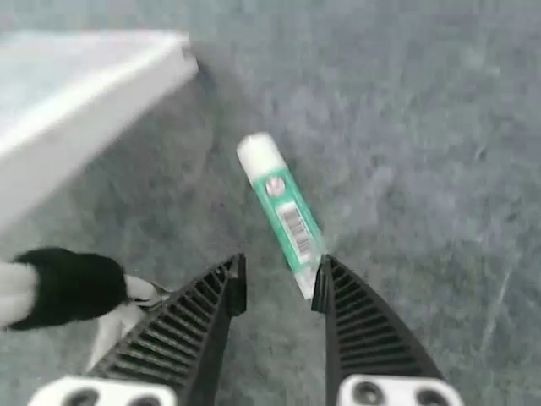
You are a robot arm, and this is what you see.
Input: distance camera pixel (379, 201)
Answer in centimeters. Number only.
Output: 18.5
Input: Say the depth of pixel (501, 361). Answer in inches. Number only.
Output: 6.1
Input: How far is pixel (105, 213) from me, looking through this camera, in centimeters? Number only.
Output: 20.7
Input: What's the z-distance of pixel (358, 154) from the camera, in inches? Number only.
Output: 7.7
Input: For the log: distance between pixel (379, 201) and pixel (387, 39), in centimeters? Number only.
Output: 9.6
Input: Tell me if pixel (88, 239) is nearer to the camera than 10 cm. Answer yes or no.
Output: no
